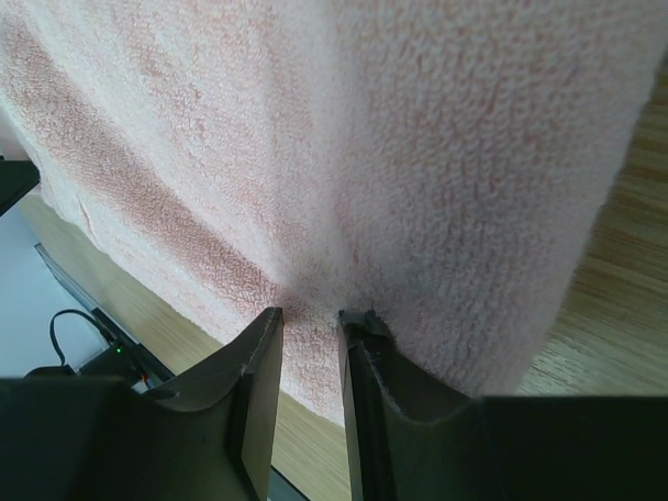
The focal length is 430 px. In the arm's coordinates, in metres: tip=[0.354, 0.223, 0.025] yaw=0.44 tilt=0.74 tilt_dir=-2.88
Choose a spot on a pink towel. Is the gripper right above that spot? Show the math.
Pink towel: pixel (408, 159)
Going straight down, the gripper lands at: (309, 315)
Gap right in the picture ≈ 0.028 m
Gap up in the picture ≈ 0.072 m
Picture right, in the arm's axes = (cos(yaw), sin(yaw)) = (cos(0.44), sin(0.44)) = (0.905, 0.426)
Picture up, in the arm's axes = (-sin(yaw), cos(yaw)) = (-0.426, 0.905)
Move = gap right × picture right + gap up × picture up = 0.028 × (0.905, 0.426) + 0.072 × (-0.426, 0.905) = (-0.005, 0.077) m
Target = tip + move = (0.354, 0.223) + (-0.005, 0.077) = (0.349, 0.300) m
Length of the move = √((-0.005)² + 0.077²) = 0.077 m
Lined up (within 0.02 m)? 0.077 ≥ 0.02, so no
